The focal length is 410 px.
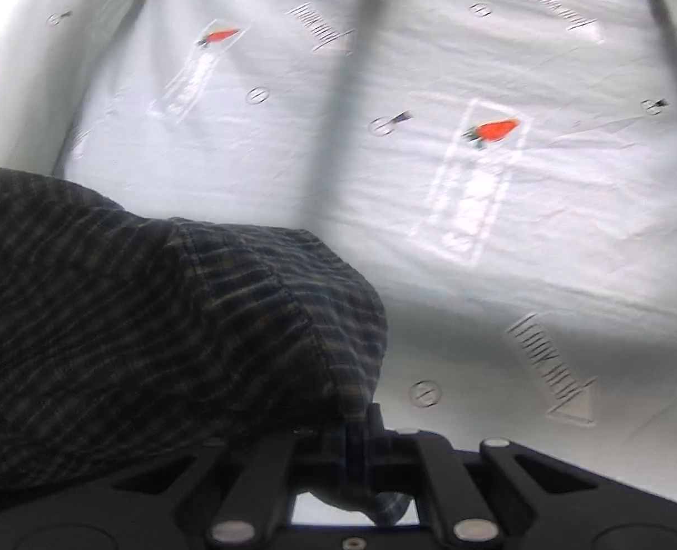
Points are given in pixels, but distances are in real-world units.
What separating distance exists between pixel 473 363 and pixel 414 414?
96mm

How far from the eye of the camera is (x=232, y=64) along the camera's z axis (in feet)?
2.123

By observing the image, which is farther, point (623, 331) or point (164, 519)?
point (623, 331)

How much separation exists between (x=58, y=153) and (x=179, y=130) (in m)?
0.325

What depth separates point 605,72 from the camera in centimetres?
50.7

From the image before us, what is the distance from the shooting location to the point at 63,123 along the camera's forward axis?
2.276 ft

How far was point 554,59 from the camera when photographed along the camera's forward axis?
0.530m

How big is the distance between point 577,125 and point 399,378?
448mm

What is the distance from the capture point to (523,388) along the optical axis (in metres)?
0.457

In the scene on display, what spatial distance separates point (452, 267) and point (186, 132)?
1.582ft

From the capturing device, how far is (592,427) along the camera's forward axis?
0.419m

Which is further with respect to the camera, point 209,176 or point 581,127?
point 209,176

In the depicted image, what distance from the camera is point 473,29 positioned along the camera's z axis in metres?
0.563

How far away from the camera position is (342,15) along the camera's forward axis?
24.18 inches

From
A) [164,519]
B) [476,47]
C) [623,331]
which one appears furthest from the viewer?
[476,47]

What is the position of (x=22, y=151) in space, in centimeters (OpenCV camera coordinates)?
(-63.2, -26.2, 62.4)

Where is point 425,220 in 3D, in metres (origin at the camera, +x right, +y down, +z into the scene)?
(0.113, -0.072, 0.530)

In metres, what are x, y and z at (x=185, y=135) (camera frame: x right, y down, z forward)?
(-0.258, -0.239, 0.640)

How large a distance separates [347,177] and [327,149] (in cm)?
5.5

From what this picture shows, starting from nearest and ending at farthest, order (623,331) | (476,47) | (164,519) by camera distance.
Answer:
1. (164,519)
2. (623,331)
3. (476,47)

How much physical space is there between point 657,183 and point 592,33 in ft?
0.920

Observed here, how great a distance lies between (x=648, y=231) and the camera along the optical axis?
46.4 cm
